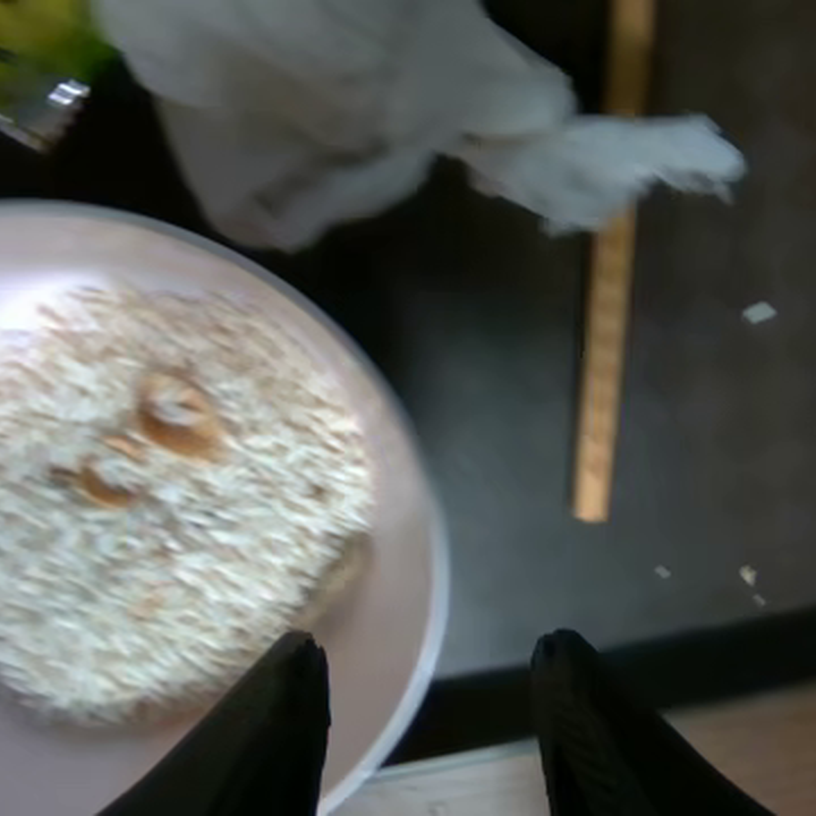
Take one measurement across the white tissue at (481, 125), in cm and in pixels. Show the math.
Actual span ≈ 9.9 cm
Edge pixels: (164, 125), (712, 125)
Span in the image = 712 - 164 = 548 px
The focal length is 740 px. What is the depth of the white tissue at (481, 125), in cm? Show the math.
Distance = focal length × actual span / span in the image = 740 × 9.9 / 548 = 13.4 cm
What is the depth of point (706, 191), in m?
0.15
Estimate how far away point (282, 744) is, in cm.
8.0
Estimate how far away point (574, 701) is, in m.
0.07
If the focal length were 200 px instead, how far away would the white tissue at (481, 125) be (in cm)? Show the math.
Distance = focal length × actual span / span in the image = 200 × 9.9 / 548 = 3.6 cm
